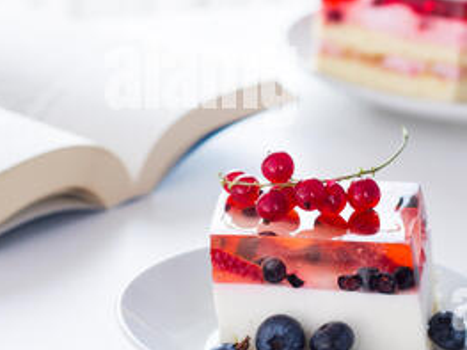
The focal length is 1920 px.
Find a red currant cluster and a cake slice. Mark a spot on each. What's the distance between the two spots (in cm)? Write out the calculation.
Red currant cluster: pixel (302, 190), depth ≈ 62.9 cm
Cake slice: pixel (332, 279), depth ≈ 62.2 cm
Offset in the image plane ≈ 3.0 cm
Depth offset = 62.9 - 62.2 = 0.7 cm
Straight-line distance = √(offset in the image plane² + depth offset²) = √(3.0² + 0.7²) = 3.1 cm
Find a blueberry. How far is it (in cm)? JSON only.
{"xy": [279, 338], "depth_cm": 61.9}
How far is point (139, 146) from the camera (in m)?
0.804
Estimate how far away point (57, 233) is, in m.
0.762
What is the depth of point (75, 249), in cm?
74.6
